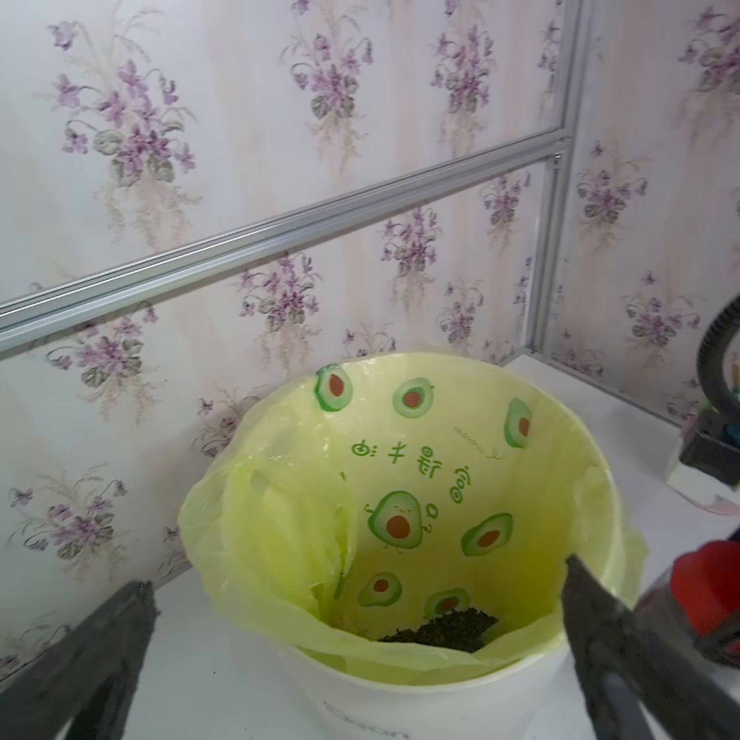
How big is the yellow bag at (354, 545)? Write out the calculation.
Real size ≈ 26.0 cm
Edge pixels: (219, 610), (590, 435)
Size in the image = √((590 − 219)² + (610 − 435)²) = 410 px
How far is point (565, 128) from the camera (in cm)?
71.0
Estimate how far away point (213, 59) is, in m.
0.419
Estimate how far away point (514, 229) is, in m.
0.782
